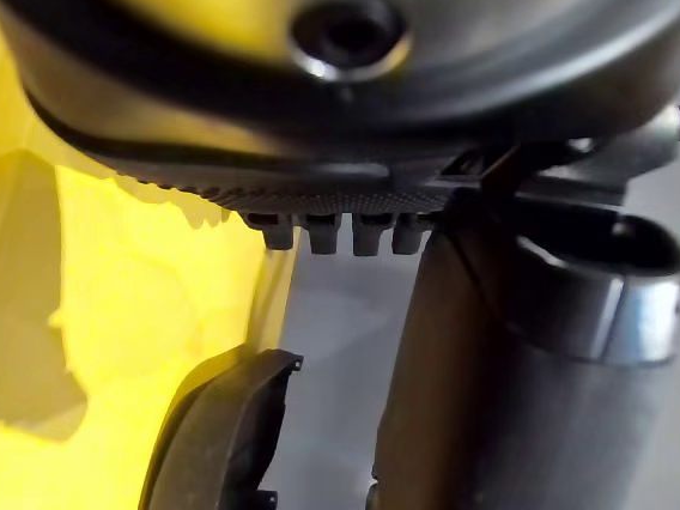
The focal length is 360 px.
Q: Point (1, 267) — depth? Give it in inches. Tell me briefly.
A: In this image, the depth of point (1, 267) is roughly 4 in.
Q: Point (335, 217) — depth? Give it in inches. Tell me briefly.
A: In this image, the depth of point (335, 217) is roughly 4 in.
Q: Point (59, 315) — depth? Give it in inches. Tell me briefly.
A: In this image, the depth of point (59, 315) is roughly 5 in.
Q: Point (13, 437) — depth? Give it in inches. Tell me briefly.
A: In this image, the depth of point (13, 437) is roughly 4 in.
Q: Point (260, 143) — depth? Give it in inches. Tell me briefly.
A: In this image, the depth of point (260, 143) is roughly 2 in.
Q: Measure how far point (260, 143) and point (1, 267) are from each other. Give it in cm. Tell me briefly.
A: The direct distance between point (260, 143) and point (1, 267) works out to 10 cm.
